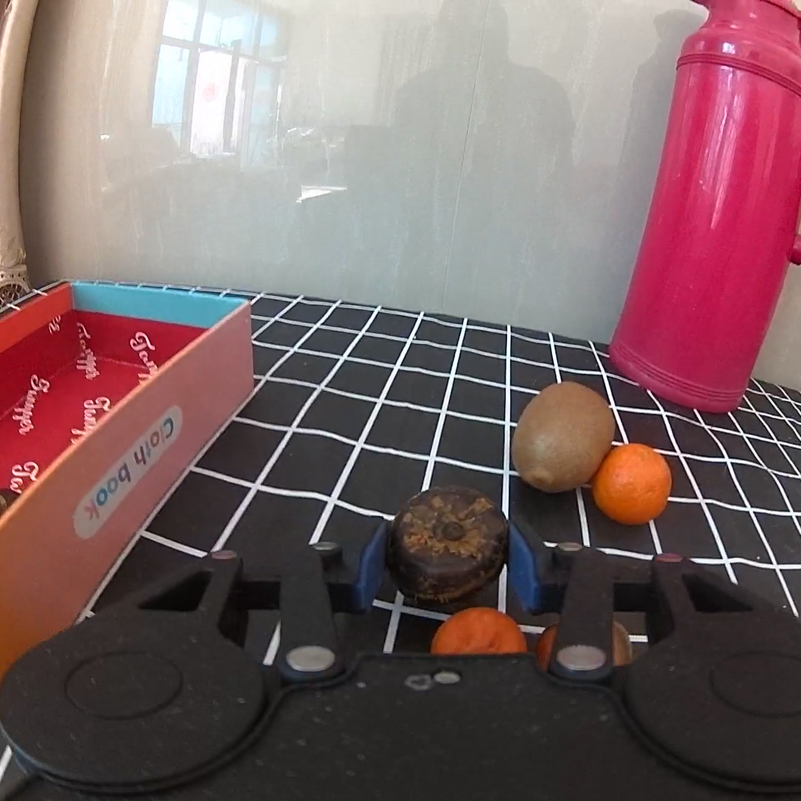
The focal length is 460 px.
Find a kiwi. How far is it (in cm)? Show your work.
Location: (562, 440)
Edges: (523, 412), (601, 463)
Apparent size = sqrt((601 - 523)^2 + (463 - 412)^2) = 93 px
Actual size ≈ 4.5 cm
Depth = focal length * actual size / apparent size = 460 * 4.5 / 93 = 22.3 cm
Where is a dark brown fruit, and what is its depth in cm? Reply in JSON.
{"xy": [446, 546], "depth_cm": 11.9}
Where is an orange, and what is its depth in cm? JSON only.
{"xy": [631, 482], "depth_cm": 19.7}
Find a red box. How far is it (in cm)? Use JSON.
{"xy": [97, 390], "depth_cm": 23.0}
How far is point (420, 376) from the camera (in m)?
0.308
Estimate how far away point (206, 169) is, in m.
0.384
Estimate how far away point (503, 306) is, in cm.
43.6
